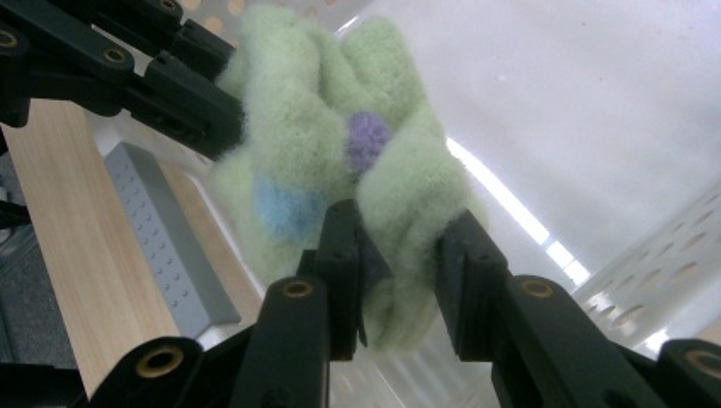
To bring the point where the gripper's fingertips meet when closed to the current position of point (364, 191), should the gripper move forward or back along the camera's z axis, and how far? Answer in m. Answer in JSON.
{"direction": "back", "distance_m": 0.024}

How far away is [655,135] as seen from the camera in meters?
0.157

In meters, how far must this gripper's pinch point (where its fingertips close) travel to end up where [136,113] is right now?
0.085

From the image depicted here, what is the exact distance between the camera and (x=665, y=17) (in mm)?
170

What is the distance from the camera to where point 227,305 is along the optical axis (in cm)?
11.1

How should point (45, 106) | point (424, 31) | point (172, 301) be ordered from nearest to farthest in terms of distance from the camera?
point (172, 301)
point (424, 31)
point (45, 106)

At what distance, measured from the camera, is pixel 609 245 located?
0.150 meters

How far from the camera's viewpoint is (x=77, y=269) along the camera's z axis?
234 mm

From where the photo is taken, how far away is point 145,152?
5.60 inches

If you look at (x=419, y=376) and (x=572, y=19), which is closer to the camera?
(x=419, y=376)

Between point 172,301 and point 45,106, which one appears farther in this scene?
point 45,106

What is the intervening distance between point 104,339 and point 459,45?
26.0 centimetres

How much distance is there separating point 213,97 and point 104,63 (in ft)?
0.094

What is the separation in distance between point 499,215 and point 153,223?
0.138 m

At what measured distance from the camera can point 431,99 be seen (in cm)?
19.5

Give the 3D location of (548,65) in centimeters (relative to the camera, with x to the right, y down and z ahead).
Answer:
(9.3, -6.8, 18.0)

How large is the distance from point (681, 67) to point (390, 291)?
172 mm

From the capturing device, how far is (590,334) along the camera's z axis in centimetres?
5.7

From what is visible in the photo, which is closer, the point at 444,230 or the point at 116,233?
the point at 444,230

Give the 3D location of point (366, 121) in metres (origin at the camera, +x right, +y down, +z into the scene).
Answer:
(0.002, -0.020, 0.092)

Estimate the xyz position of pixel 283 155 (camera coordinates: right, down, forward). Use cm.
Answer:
(-1.7, -1.1, 8.1)

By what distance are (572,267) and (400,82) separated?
0.111 metres

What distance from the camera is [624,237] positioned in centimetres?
14.9

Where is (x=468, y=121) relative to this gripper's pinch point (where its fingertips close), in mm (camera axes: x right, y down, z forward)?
(46, -48, 72)

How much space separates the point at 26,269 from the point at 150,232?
4.992 feet

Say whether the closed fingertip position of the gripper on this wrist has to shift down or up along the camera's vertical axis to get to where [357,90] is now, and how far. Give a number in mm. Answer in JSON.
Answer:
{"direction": "up", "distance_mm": 36}

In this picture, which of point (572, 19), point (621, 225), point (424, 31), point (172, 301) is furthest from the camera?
point (424, 31)
